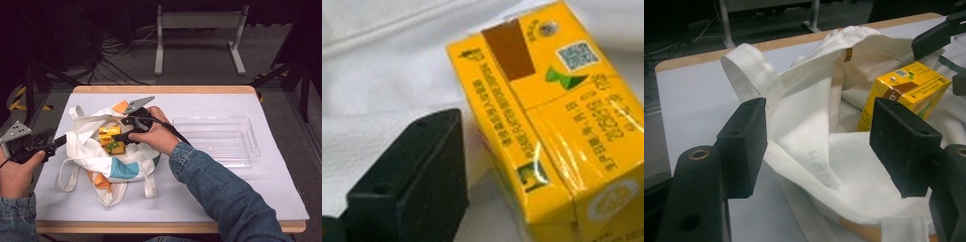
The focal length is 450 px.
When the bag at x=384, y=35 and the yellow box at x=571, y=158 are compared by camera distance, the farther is the bag.
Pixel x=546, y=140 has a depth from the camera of 10.7 cm.
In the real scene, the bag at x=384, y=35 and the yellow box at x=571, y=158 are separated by 14.2 cm, point to point.
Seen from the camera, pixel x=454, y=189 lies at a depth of 9.4 cm.
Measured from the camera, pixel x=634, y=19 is 18.7 cm away.
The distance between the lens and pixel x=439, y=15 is 22.7 cm.
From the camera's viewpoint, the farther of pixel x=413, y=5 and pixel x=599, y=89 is pixel x=413, y=5.
